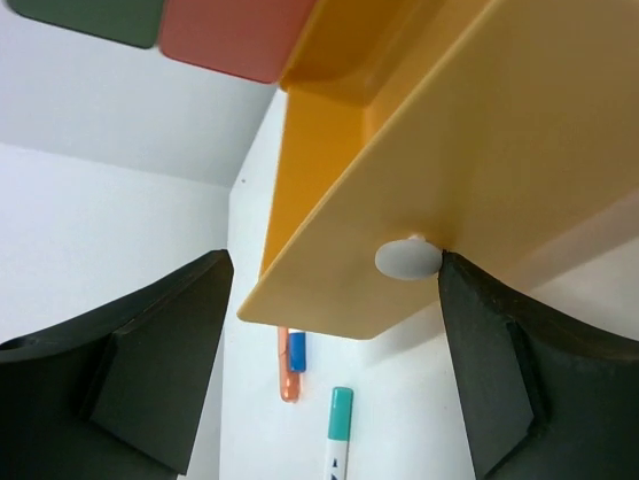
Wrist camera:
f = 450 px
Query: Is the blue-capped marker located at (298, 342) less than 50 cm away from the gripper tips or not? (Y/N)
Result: Y.
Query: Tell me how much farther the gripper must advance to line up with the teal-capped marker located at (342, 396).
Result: 0.9 cm.
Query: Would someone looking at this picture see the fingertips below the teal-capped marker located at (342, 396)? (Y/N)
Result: N.
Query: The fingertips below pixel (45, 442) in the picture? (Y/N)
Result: N.
